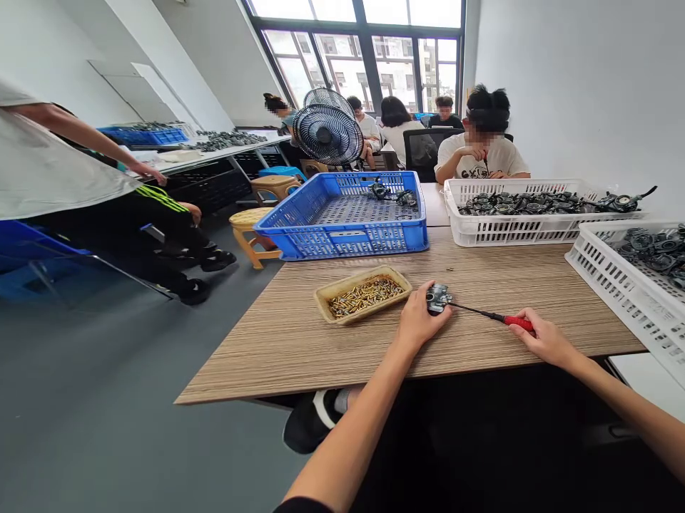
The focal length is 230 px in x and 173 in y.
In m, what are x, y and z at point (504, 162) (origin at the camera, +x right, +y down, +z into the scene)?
(0.811, -0.698, 1.011)

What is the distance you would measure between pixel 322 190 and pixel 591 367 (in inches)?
45.34

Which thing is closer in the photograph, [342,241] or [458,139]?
[342,241]

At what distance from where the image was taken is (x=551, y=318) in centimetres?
33.8

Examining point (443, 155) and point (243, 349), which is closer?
point (243, 349)

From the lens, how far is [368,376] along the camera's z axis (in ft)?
1.315

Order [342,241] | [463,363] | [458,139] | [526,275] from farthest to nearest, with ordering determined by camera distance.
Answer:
[458,139] → [342,241] → [526,275] → [463,363]

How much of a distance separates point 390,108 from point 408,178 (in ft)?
3.967

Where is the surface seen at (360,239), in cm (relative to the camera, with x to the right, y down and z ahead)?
(4.5, -6.1, 67.4)

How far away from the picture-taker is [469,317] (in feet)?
1.365

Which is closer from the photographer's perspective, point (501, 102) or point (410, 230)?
point (410, 230)

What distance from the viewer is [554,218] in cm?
46.1

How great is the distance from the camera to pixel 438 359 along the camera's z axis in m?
0.373

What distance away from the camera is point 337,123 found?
1622 mm

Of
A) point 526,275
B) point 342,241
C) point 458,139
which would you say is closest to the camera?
point 526,275

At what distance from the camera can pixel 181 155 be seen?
232.8 centimetres

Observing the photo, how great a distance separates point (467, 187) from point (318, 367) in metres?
0.880

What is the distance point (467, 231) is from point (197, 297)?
5.945 feet

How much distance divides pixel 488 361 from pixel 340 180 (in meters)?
1.079

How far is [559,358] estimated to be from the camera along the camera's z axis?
25.1 cm

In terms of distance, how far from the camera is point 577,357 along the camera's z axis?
0.775 ft

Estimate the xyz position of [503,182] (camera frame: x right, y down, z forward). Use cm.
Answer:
(62.8, -43.0, 79.3)

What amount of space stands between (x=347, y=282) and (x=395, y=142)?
1914 mm
